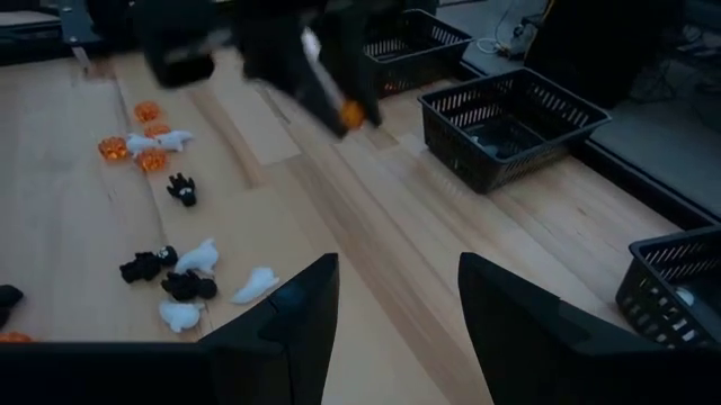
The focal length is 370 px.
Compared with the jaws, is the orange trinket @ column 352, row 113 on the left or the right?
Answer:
Left
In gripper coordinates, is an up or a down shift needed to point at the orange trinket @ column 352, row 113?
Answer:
Up
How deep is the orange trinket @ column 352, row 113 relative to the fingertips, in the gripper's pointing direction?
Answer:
154 millimetres
